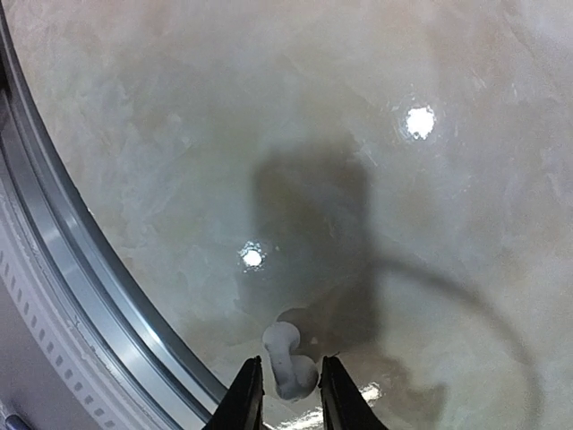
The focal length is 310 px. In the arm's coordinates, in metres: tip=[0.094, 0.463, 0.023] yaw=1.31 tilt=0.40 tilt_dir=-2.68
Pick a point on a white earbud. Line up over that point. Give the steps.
White earbud: at (288, 360)
Going straight down, the gripper lands at: (293, 367)
Offset right in the image ~ -0.002 m
Offset up in the image ~ 0.001 m
Image right, in the arm's axes = (cos(yaw), sin(yaw)) = (cos(1.31), sin(1.31)) = (0.258, 0.966)
Image up, in the arm's axes = (-sin(yaw), cos(yaw)) = (-0.966, 0.258)
Move = offset right * image right + offset up * image up = -0.002 * (0.258, 0.966) + 0.001 * (-0.966, 0.258) = (-0.001, -0.002) m
New position = tip + move = (0.094, 0.463) + (-0.001, -0.002) = (0.093, 0.461) m
Length of the move = sqrt((-0.001)**2 + (-0.002)**2) = 0.002 m
Lined up already (within 0.02 m)? 0.002 < 0.02, so yes
